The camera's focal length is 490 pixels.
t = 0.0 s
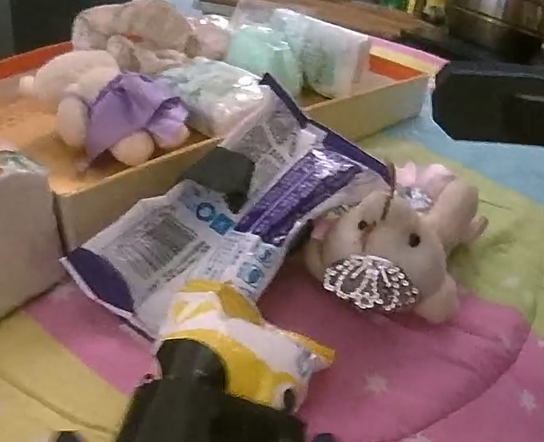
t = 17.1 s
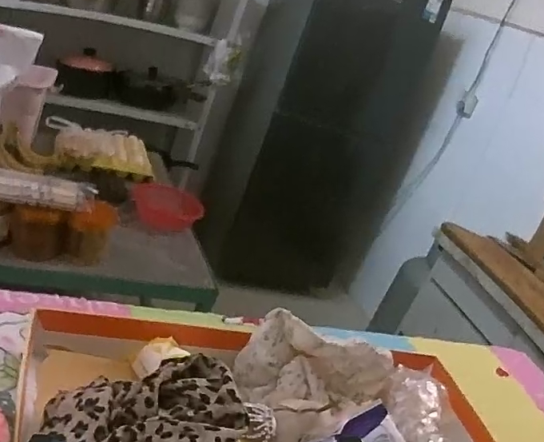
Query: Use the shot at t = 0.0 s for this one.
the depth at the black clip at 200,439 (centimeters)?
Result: I'd estimate 9.2 centimetres.
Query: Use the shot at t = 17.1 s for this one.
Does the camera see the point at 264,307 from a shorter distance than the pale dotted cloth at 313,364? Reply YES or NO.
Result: NO.
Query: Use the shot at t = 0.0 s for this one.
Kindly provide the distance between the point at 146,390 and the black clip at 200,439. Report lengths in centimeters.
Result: Looks like 1.8 centimetres.
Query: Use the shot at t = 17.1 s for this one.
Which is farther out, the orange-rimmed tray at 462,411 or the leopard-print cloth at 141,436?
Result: The orange-rimmed tray, it's more distant.
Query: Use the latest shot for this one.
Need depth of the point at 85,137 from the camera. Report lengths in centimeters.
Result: The point at 85,137 sits about 129.3 centimetres away.
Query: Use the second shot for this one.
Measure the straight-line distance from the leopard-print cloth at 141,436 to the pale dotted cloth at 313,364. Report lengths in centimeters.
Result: Around 12.6 centimetres, point to point.
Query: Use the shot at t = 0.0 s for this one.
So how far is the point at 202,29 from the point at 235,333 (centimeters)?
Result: It comes to 33.6 centimetres.
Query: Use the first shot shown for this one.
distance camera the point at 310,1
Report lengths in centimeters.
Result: Estimated at 131.0 centimetres.
